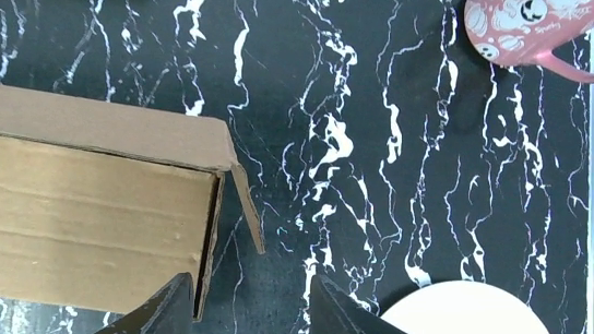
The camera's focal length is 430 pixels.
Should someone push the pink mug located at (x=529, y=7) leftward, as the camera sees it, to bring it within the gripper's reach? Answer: yes
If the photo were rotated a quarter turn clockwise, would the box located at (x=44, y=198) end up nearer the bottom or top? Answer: top
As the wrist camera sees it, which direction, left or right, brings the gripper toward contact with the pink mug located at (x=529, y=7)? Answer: right
